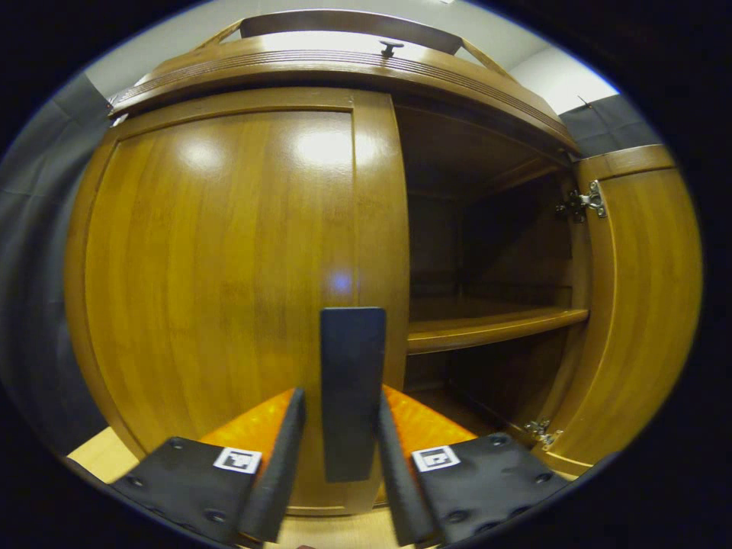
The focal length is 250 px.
How far is the surface at x=377, y=347 from where the picture was taken (cm)? Return JSON. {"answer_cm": 10.7}
I'd like to know the distance between the surface at x=429, y=119 and the surface at x=372, y=193. Report lengths in cm. Return JSON. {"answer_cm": 13.2}
which is nearer, the surface at x=417, y=214 or the surface at x=508, y=249
Return JSON. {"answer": "surface at x=508, y=249"}
In terms of depth, which comes first from the camera: the surface at x=433, y=453 or the surface at x=372, y=193? Return JSON. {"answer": "surface at x=433, y=453"}
